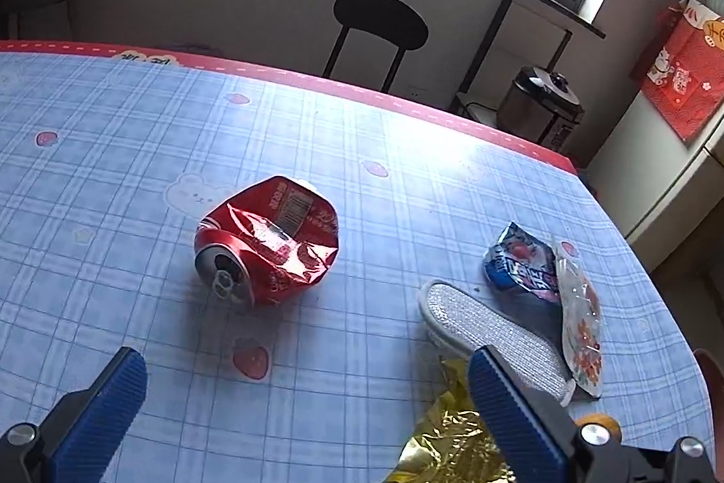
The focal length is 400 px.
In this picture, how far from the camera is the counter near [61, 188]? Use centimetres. 30.9 centimetres
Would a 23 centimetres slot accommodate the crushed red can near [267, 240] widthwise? Yes
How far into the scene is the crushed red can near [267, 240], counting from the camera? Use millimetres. 276 millimetres
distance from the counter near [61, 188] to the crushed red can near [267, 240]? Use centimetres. 20.2 centimetres
